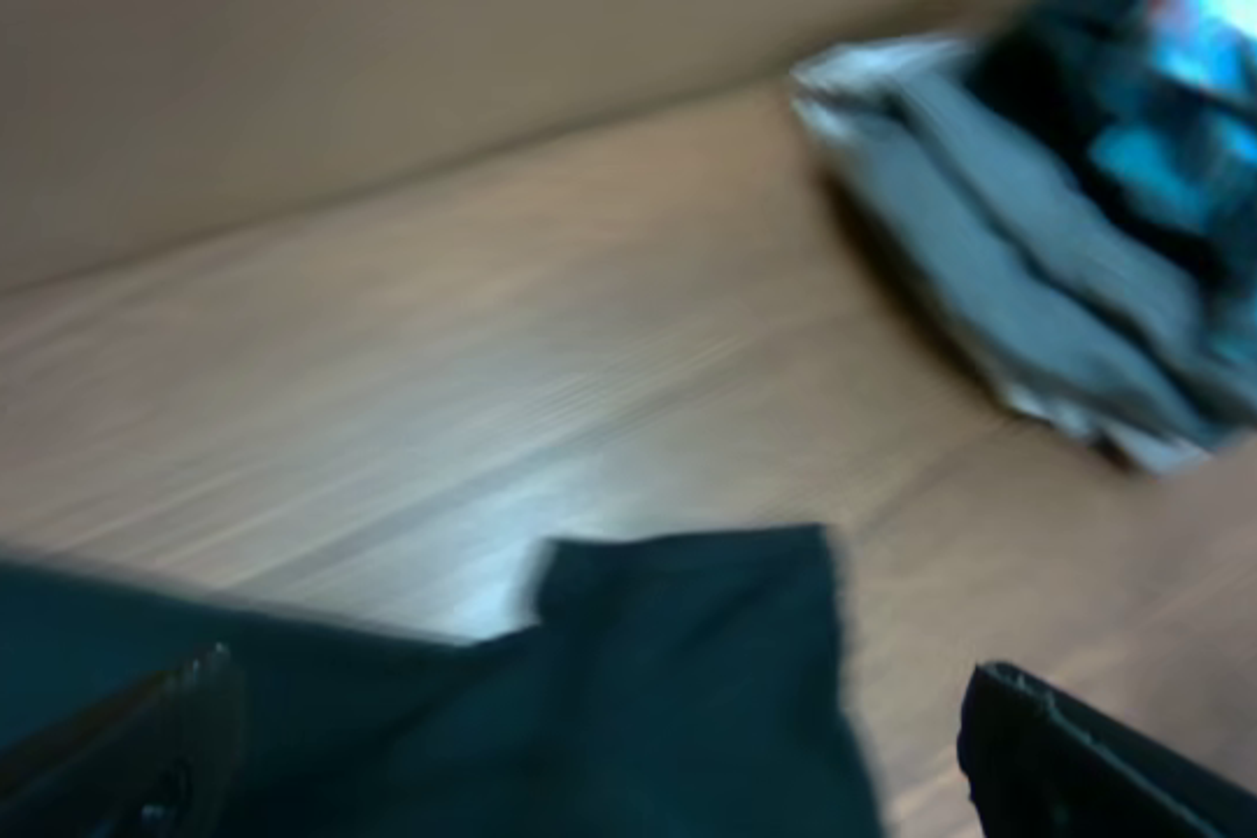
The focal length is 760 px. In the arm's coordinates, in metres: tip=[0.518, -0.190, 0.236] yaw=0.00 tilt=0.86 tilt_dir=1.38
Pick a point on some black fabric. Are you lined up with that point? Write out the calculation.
Black fabric: at (636, 720)
Spot straight below the gripper: (477, 714)
Gap right in the image ~ 0.068 m
Gap up in the image ~ -0.001 m
Image right, in the arm's axes = (cos(yaw), sin(yaw)) = (cos(0.00), sin(0.00)) = (1.000, 0.000)
Image up, in the arm's axes = (-sin(yaw), cos(yaw)) = (0.000, 1.000)
Move = gap right * image right + gap up * image up = 0.068 * (1.000, 0.000) + (-0.001) * (0.000, 1.000) = (0.068, -0.001) m
New position = tip + move = (0.518, -0.190) + (0.068, -0.001) = (0.586, -0.191) m
Distance to move = sqrt(0.068**2 + (-0.001)**2) = 0.068 m
Lined up (within 0.02 m)? 0.068 >= 0.02, so no
